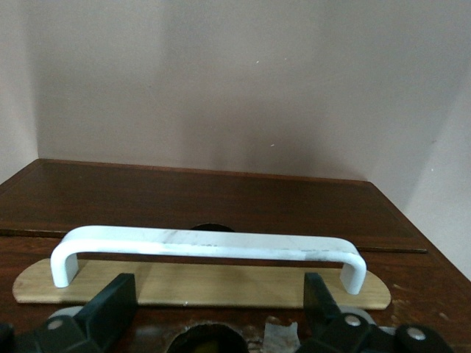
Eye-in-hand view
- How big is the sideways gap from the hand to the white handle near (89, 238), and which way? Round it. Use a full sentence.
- The sideways correction needed to align the end effector with the white handle near (89, 238) is 0.06 meters left.
